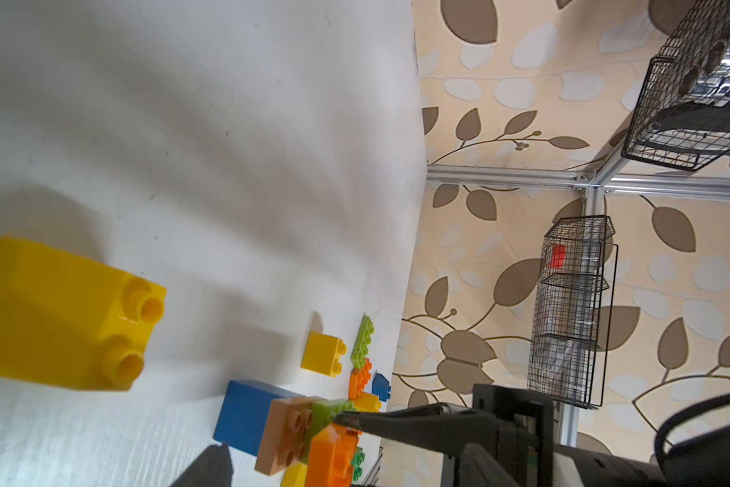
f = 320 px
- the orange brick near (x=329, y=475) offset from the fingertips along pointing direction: 22 millimetres
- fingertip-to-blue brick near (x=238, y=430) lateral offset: Left: 61 millimetres
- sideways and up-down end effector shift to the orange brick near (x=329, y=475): Left: 7 millimetres and down: 39 millimetres
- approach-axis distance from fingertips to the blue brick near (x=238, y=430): 62 millimetres
